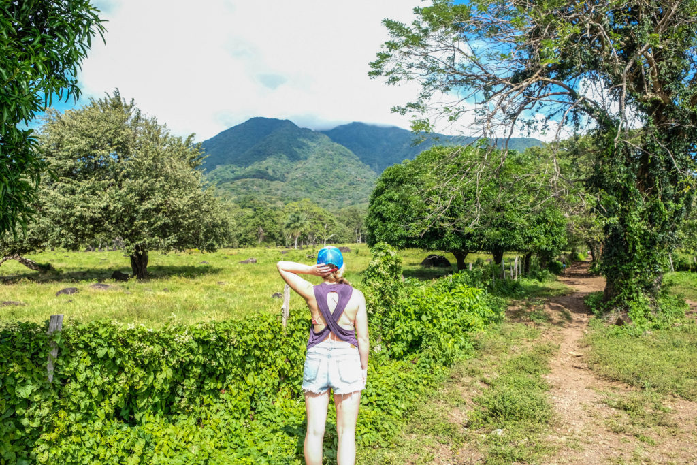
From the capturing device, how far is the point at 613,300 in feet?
42.6

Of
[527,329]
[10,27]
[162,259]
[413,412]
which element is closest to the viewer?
[10,27]

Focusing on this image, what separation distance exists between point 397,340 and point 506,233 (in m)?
17.2

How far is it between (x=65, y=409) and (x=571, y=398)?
806cm

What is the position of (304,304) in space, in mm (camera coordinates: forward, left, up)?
(14219, 1632, -2682)

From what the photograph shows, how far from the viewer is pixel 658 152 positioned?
473 inches

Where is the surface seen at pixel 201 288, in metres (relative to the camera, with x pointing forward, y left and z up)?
(21.12, 8.14, -3.08)

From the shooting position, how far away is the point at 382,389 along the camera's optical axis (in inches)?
273

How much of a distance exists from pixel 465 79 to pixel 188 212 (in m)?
19.6

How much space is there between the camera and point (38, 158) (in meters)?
4.83

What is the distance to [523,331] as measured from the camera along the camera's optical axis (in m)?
11.8

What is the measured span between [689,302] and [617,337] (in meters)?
7.12

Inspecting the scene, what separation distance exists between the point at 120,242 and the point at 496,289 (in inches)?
865

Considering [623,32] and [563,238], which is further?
[563,238]

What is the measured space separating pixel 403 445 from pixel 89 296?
16.8m

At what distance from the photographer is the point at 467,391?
750cm

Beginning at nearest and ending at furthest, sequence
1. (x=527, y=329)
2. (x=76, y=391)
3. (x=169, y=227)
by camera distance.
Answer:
1. (x=76, y=391)
2. (x=527, y=329)
3. (x=169, y=227)

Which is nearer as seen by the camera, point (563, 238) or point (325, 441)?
point (325, 441)

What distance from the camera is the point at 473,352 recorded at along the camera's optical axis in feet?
31.7

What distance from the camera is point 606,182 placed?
13.2 meters

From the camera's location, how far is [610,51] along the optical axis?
510 inches

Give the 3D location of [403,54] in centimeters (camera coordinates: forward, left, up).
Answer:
(1354, -194, 631)
